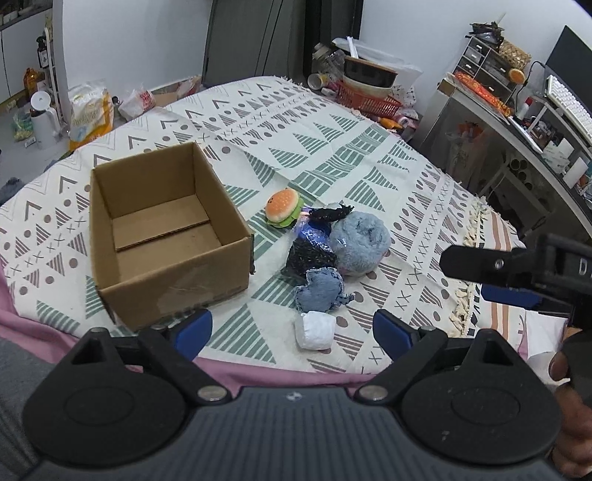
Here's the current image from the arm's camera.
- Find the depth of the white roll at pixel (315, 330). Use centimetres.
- Somewhere near 27.8 cm.
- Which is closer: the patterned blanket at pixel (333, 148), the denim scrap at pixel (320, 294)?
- The nearer one is the denim scrap.
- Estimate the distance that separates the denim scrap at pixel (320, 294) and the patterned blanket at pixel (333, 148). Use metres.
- They're about 0.367 m apart.
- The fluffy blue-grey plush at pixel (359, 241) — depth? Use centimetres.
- About 33.1 cm.
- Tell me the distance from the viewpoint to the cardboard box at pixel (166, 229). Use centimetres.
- It's 34.8 cm away.
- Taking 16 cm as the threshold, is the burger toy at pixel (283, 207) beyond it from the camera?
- yep
